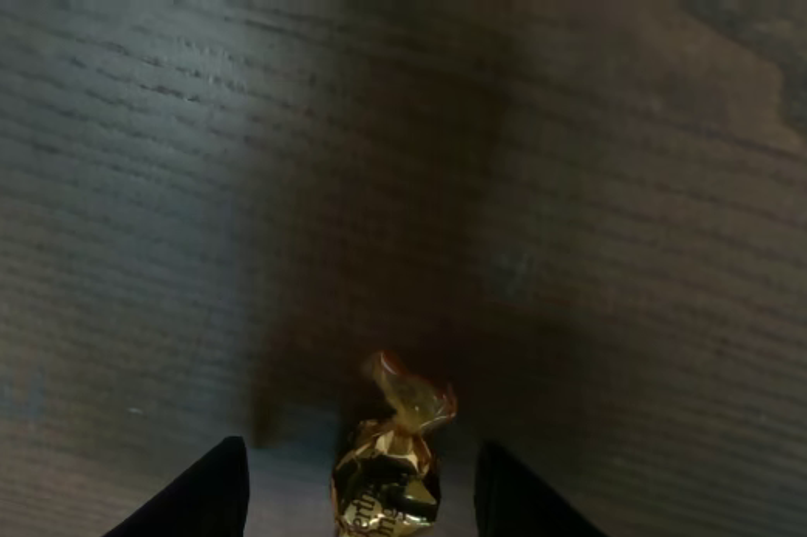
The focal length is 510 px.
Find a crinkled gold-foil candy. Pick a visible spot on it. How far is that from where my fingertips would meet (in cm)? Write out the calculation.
Where the fingertips would meet: pixel (370, 439), depth ≈ 9.9 cm
Crinkled gold-foil candy: pixel (383, 478), depth ≈ 9.1 cm
Forward = object depth - fingertip depth = 9.1 - 9.9 = -0.8 cm
Right of the fingertips ≈ 0.2 cm
Down from the fingertips ≈ 0.5 cm
Total distance = sqrt(forward^2 + right^2 + down^2) = sqrt((-0.8)^2 + 0.2^2 + 0.5^2) = 1.0 cm
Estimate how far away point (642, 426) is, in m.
0.107
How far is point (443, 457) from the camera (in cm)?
10.9
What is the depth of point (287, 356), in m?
0.100
